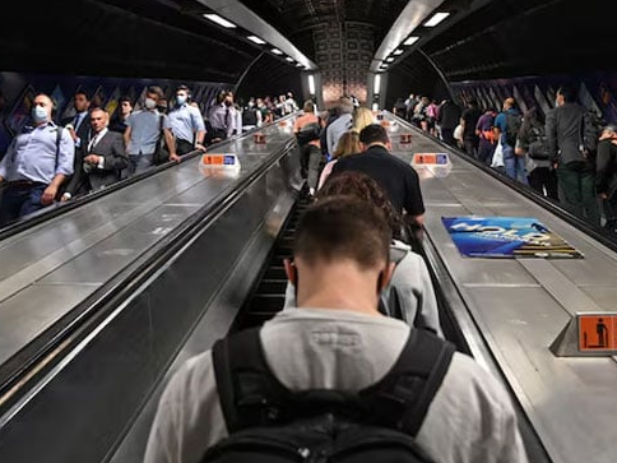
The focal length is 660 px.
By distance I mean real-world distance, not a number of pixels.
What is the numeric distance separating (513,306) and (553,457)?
4.57ft

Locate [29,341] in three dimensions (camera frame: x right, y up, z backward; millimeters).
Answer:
(-1124, -444, -2749)

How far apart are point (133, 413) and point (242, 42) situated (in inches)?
774

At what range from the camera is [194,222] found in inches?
194

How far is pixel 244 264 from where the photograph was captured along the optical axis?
5.98 m

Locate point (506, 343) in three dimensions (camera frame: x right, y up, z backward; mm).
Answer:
(825, -467, -2710)

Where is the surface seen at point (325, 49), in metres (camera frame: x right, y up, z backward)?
(0.86, 8.91, -32.53)

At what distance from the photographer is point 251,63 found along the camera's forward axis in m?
26.9

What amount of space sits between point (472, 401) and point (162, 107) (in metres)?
9.37

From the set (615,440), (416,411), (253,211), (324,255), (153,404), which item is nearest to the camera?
(416,411)

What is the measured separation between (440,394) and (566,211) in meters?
4.56

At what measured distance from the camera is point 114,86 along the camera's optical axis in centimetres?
1388

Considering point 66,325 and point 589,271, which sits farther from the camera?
point 589,271

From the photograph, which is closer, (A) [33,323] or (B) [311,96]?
(A) [33,323]

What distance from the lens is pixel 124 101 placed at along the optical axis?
9.68m

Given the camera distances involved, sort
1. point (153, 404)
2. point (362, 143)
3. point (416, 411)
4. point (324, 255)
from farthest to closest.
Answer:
point (362, 143), point (153, 404), point (324, 255), point (416, 411)

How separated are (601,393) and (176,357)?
2.56 metres

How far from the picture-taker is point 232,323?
482cm

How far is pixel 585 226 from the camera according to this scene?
471cm

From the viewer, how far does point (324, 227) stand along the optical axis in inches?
50.4

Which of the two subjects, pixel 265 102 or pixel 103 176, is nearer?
pixel 103 176

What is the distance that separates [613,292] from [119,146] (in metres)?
5.63

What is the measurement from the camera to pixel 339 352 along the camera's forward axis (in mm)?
1087
